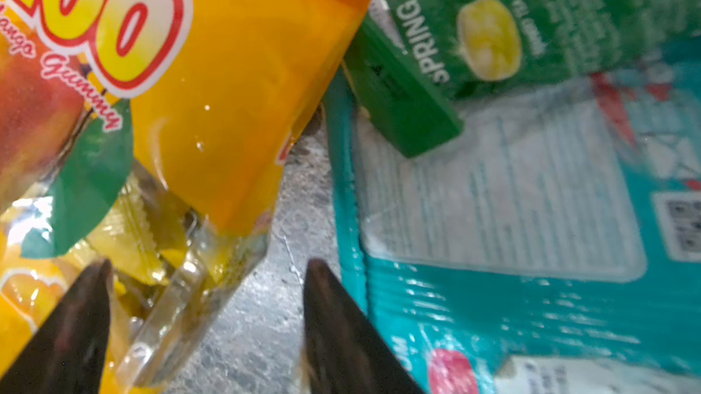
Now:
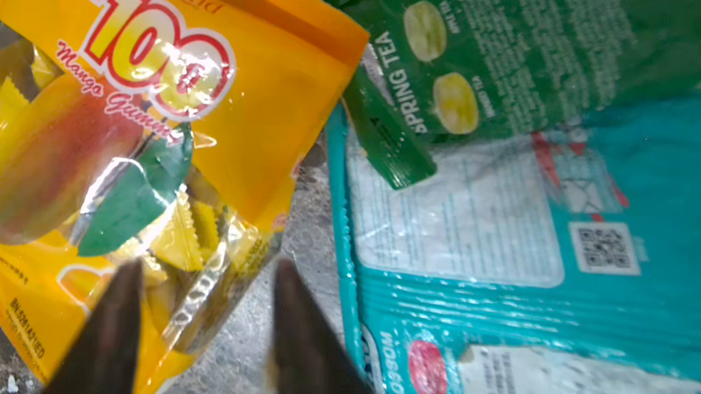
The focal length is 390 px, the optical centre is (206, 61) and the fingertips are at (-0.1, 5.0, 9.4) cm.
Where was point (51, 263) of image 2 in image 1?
out of view
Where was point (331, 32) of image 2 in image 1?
out of view
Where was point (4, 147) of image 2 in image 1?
out of view
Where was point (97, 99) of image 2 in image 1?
[29, 61]
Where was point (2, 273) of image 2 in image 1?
out of view
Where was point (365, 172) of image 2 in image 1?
[368, 138]
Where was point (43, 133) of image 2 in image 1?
out of view
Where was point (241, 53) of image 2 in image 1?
out of view
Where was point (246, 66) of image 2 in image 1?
[208, 10]
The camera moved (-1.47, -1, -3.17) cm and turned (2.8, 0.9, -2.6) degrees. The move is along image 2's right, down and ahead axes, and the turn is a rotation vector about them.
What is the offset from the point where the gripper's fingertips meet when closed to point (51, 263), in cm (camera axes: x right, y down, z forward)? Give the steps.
In image 1: out of view, so can't triangulate
Estimated depth: about 14.9 cm
Right of the camera: about -5.9 cm
Down from the camera: about 7.3 cm
Offset = (right, down, depth) - fingertips = (-5.9, 7.3, 14.9) - (-0.1, 5.0, 9.4) = (-5.8, 2.3, 5.5) cm
Would the fingertips close on that exact spot? no
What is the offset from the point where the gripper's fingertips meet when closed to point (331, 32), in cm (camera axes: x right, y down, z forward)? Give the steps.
In image 1: out of view, so can't triangulate
Estimated depth: about 11.9 cm
Right of the camera = (x - centre x) * depth / focal length = (331 - 206) * 11.9 / 390 = 3.8 cm
Down from the camera = (y - centre y) * depth / focal length = (32 - 61) * 11.9 / 390 = -0.9 cm
Offset = (right, down, depth) - fingertips = (3.8, -0.9, 11.9) - (-0.1, 5.0, 9.4) = (3.9, -5.9, 2.5) cm
Would the fingertips close on that exact spot? no
